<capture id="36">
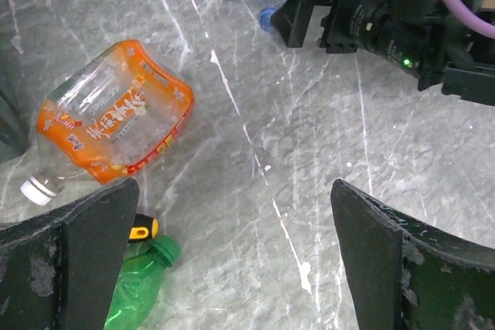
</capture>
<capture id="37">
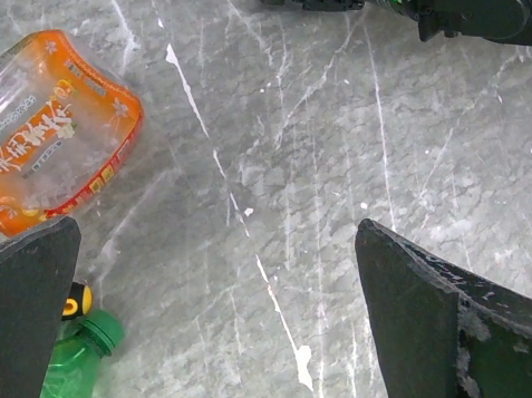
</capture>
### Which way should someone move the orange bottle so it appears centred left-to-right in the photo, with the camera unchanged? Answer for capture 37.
right

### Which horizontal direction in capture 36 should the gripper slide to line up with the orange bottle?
left

